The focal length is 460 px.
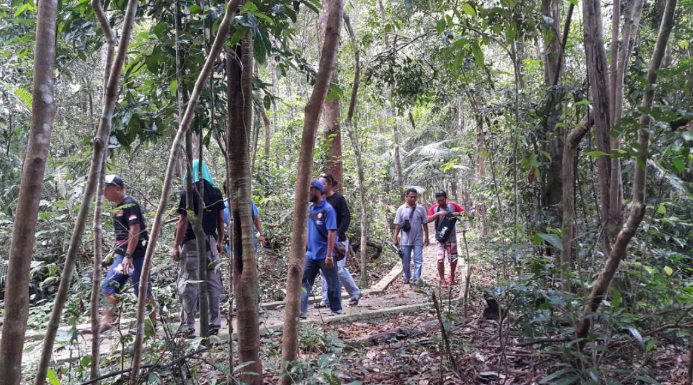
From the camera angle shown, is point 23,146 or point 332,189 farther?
point 23,146

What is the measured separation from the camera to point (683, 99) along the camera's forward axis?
9.96ft

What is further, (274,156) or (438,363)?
(274,156)

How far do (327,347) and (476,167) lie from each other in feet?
51.2

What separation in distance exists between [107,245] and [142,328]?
4.18 meters

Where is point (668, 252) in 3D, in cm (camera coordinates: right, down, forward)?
(256, 47, 367)

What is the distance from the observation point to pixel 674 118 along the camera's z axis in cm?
218

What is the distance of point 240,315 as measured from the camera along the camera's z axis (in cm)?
300

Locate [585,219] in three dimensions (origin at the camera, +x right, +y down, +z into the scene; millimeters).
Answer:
(2143, 241, 4147)

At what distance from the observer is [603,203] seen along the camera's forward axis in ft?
11.6

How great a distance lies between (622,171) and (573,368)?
11.1 ft

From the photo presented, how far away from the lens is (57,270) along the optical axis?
323 cm

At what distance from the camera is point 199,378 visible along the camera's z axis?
344 centimetres

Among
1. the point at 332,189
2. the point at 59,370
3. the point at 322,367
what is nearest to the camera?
the point at 322,367

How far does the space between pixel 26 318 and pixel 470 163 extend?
18.4m

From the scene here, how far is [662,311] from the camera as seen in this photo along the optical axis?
9.50ft

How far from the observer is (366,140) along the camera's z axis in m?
11.0

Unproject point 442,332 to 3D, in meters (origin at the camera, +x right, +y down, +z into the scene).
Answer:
(0.70, 1.03, 3.40)

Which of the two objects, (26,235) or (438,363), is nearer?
(26,235)

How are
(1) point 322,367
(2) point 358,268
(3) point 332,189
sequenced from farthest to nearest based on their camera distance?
(2) point 358,268 > (3) point 332,189 > (1) point 322,367

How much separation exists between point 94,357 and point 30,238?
100 centimetres

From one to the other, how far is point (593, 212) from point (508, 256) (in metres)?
3.01

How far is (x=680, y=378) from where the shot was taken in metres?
3.26
